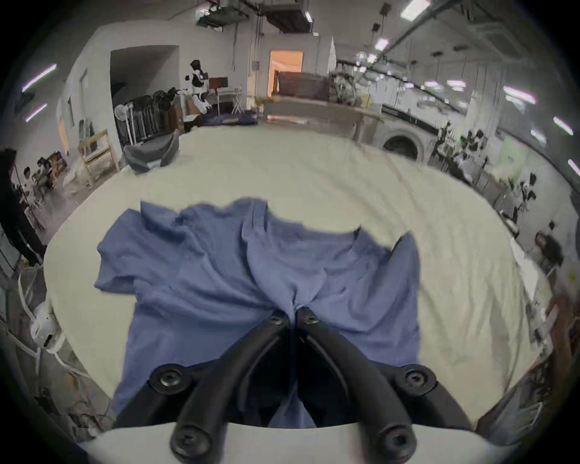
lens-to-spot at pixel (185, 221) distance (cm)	23
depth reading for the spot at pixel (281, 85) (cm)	76
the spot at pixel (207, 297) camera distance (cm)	15
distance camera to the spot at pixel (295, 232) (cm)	26
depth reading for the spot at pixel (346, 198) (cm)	36
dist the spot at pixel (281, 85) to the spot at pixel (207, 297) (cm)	110
